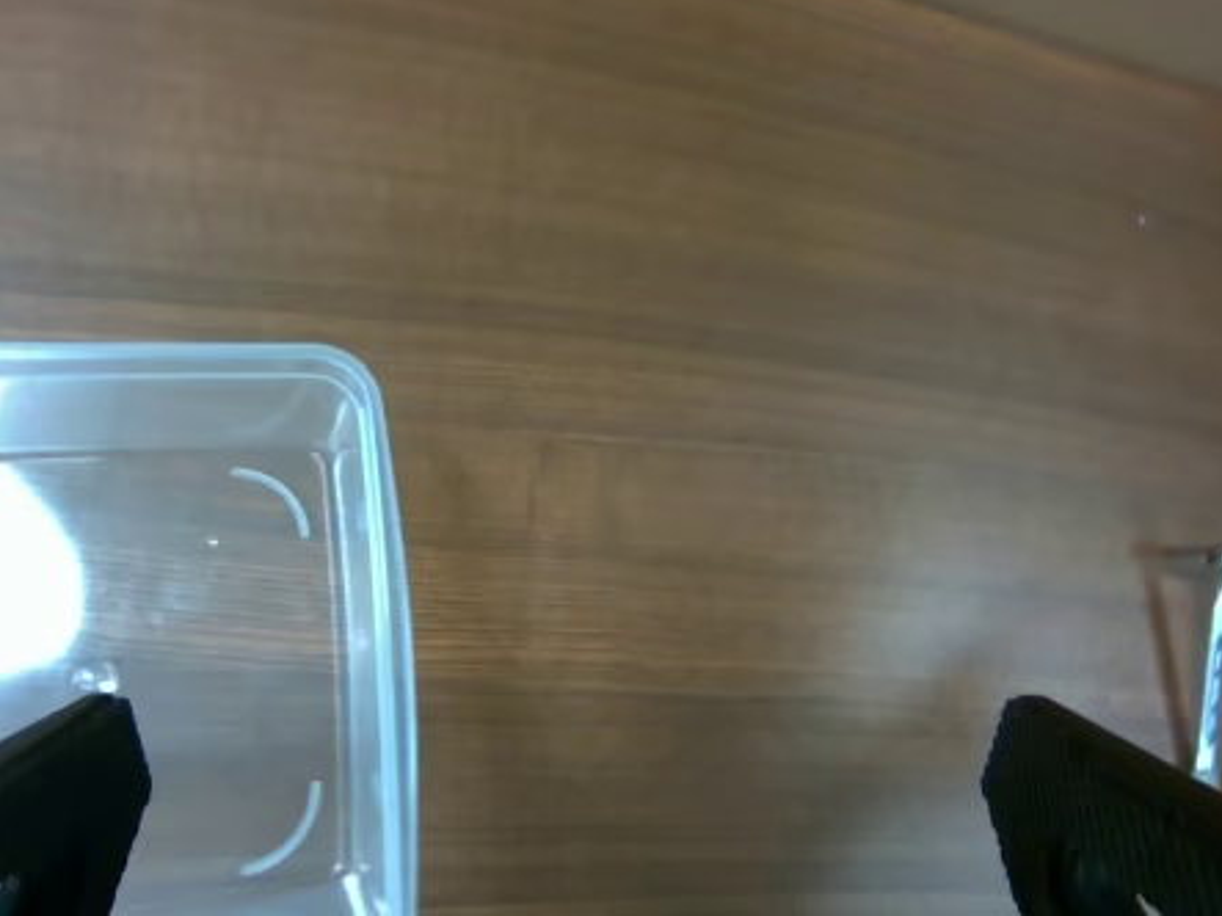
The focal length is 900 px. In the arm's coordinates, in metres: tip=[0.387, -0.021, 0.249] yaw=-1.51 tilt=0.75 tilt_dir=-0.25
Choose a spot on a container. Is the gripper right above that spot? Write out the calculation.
Container: at (15, 528)
Going straight down, the gripper lands at: (379, 676)
Gap right in the picture: about -0.131 m
Gap up in the picture: about 0.050 m
Picture right, in the arm's axes = (cos(yaw), sin(yaw)) = (cos(-1.51), sin(-1.51)) = (0.061, -0.998)
Picture up, in the arm's axes = (-sin(yaw), cos(yaw)) = (0.998, 0.061)
Move = gap right * picture right + gap up * picture up = -0.131 * (0.061, -0.998) + 0.050 * (0.998, 0.061) = (0.042, 0.134) m
Goal = tip + move = (0.387, -0.021) + (0.042, 0.134) = (0.429, 0.113) m
Length of the move = sqrt(0.042^2 + 0.134^2) = 0.140 m
Lined up (within 0.02 m)? 0.140 >= 0.02, so no
